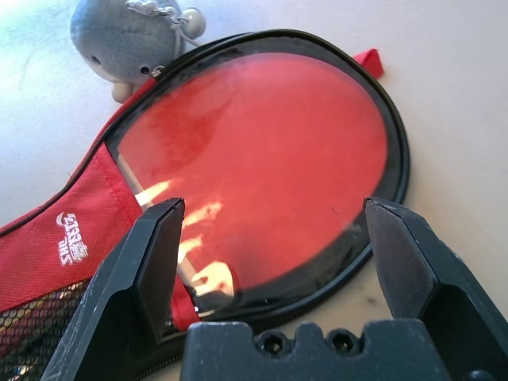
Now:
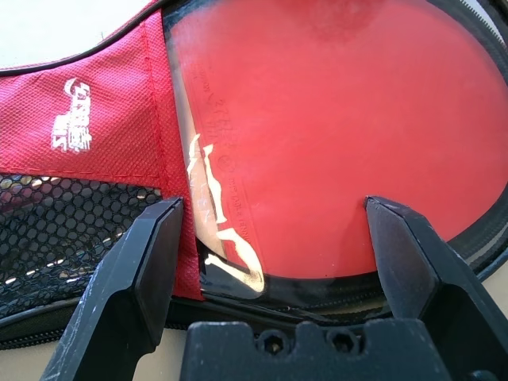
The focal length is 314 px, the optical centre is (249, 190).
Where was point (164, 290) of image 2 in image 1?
on the gripper
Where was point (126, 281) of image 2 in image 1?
on the gripper
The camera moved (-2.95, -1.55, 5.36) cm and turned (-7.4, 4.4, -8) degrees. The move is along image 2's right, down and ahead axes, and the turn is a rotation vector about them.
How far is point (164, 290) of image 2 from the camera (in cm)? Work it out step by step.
In image 1: it moves with the camera, so can't triangulate
Depth: about 9.7 cm
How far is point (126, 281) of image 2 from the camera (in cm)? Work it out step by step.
In image 1: it moves with the camera, so can't triangulate
Depth: about 7.7 cm
